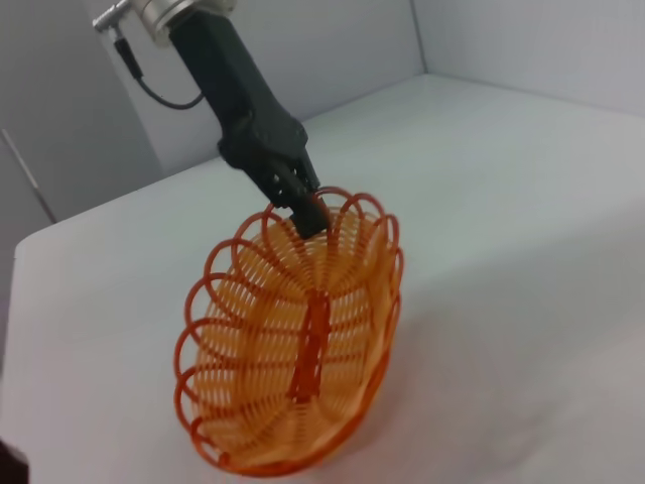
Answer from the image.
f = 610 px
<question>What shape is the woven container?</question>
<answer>It is an oval with a scalloped, looped rim.</answer>
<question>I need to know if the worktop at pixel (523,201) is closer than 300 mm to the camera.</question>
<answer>No</answer>
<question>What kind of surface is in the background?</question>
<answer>It is a plain, smooth white surface like a tabletop.</answer>
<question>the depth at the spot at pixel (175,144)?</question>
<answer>About 820 mm</answer>
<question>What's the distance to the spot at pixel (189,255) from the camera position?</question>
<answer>About 562 mm</answer>
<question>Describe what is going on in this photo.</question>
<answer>A black robotic gripper is at the rim of a woven orange basket with a looped edge. The basket is tilted so its inside faces the camera. Behind it are a white surface and plain pale grey walls.</answer>
